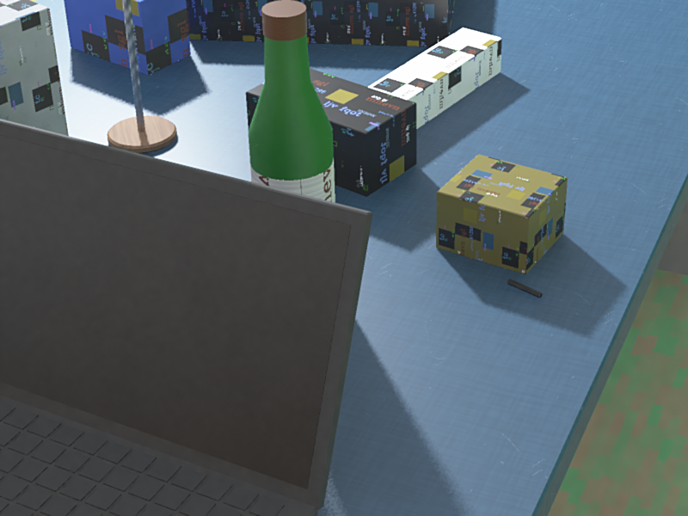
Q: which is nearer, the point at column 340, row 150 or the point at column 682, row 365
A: The point at column 340, row 150
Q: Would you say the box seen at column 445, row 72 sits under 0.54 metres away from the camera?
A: No
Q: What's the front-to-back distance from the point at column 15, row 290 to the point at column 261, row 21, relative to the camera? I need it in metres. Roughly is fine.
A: 0.52 metres
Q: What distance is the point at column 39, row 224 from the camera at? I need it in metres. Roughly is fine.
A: 0.90 metres
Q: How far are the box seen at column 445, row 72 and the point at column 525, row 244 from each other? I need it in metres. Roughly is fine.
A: 0.29 metres
